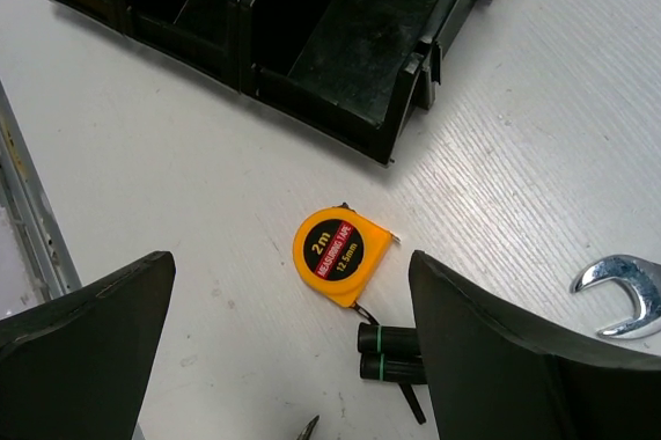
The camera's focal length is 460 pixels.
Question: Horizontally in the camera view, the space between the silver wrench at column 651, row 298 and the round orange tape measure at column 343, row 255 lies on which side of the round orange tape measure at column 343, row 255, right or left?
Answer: Right.

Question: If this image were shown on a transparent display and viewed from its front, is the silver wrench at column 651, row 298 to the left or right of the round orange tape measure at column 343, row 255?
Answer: Right.

